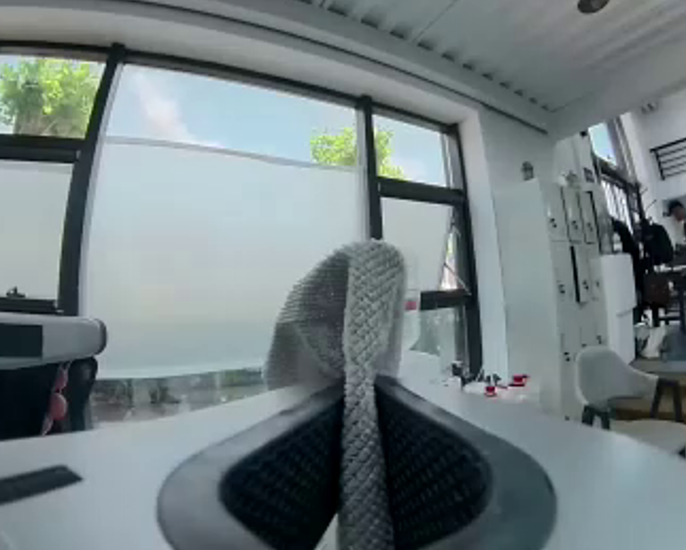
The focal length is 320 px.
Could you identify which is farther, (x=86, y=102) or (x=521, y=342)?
(x=521, y=342)

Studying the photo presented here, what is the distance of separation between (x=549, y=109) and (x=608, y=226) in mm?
1375

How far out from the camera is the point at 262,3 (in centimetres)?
142.3

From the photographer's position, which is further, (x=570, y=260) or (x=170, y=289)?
(x=570, y=260)

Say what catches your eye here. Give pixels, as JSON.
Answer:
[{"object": "knitted cloth", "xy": [343, 311]}]

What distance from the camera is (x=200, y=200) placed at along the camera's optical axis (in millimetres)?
1688

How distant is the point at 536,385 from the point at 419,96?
223.5 centimetres

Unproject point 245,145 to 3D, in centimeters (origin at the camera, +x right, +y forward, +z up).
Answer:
(-60.5, 181.6, 77.0)

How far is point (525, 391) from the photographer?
6.164 ft

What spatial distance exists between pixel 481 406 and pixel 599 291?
2826mm

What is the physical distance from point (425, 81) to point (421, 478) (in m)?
2.56

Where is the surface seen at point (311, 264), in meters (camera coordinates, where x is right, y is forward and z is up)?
(-0.196, 1.975, 0.062)

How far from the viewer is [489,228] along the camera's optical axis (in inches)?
90.64

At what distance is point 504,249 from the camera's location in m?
2.19

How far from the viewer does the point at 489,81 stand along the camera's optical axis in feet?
7.48

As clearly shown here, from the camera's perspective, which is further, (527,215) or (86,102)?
(527,215)

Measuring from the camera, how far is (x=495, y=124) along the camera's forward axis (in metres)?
2.42

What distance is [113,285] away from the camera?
1473 millimetres
